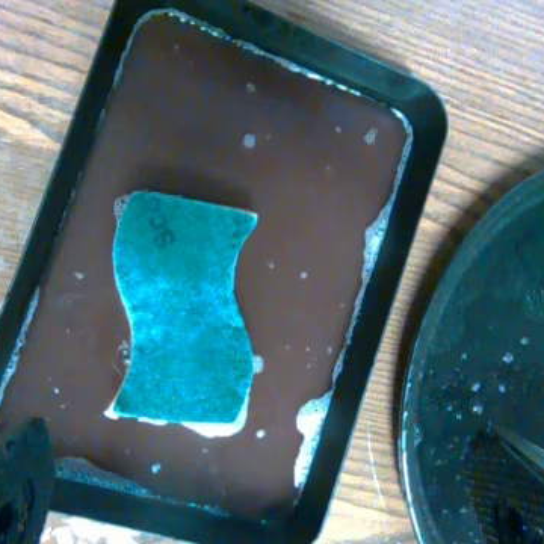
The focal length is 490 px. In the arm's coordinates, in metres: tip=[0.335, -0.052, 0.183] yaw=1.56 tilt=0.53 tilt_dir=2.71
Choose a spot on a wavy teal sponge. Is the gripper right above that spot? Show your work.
Wavy teal sponge: at (183, 309)
Spot straight below the gripper: (183, 344)
Offset right in the image: about -0.001 m
Offset up in the image: about 0.019 m
Image right, in the arm's axes = (cos(yaw), sin(yaw)) = (cos(1.56), sin(1.56)) = (0.011, 1.000)
Image up, in the arm's axes = (-sin(yaw), cos(yaw)) = (-1.000, 0.011)
Move = offset right * image right + offset up * image up = -0.001 * (0.011, 1.000) + 0.019 * (-1.000, 0.011) = (-0.019, -0.001) m
New position = tip + move = (0.335, -0.052) + (-0.019, -0.001) = (0.316, -0.053) m
Distance to move = sqrt((-0.019)^2 + (-0.001)^2) = 0.019 m
Lined up (within 0.02 m)? 0.019 < 0.02, so yes
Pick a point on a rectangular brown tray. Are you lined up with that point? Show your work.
Rectangular brown tray: at (272, 182)
Spot straight below the gripper: (183, 344)
Offset right in the image: about 0.051 m
Offset up in the image: about 0.092 m
Image right, in the arm's axes = (cos(yaw), sin(yaw)) = (cos(1.56), sin(1.56)) = (0.011, 1.000)
Image up, in the arm's axes = (-sin(yaw), cos(yaw)) = (-1.000, 0.011)
Move = offset right * image right + offset up * image up = 0.051 * (0.011, 1.000) + 0.092 * (-1.000, 0.011) = (-0.091, 0.052) m
New position = tip + move = (0.335, -0.052) + (-0.091, 0.052) = (0.244, 0.000) m
Distance to move = sqrt((-0.091)^2 + 0.052^2) = 0.105 m
Lined up (within 0.02 m)? 0.105 >= 0.02, so no
